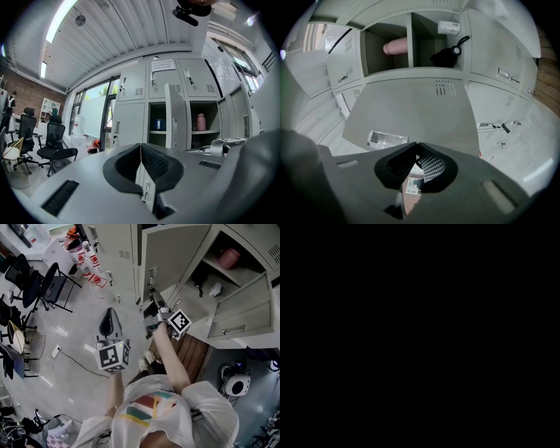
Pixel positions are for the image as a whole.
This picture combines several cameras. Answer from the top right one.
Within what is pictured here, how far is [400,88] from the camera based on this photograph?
0.199 metres

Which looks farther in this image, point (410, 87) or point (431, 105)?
point (410, 87)

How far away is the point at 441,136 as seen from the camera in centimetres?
12.9

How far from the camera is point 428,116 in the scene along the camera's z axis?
0.487 ft

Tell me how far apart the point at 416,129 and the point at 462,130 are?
0.349 ft

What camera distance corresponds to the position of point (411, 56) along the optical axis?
226 mm

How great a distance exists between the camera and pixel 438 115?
0.147 m

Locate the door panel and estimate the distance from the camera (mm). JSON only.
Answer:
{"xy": [416, 110], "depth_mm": 157}

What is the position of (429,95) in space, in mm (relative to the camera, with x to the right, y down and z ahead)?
(29, -41, 175)

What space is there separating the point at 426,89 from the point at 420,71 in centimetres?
8.3

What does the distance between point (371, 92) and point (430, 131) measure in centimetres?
23.8

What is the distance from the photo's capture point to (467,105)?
15.2 centimetres

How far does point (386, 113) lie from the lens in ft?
0.521

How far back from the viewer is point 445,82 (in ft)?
0.665

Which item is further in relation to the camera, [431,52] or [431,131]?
[431,52]

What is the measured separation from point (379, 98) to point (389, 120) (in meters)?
0.090

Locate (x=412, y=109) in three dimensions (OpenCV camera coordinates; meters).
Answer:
(-0.016, -0.003, 0.159)

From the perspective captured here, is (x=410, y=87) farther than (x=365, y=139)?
Yes

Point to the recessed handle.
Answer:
(385,139)
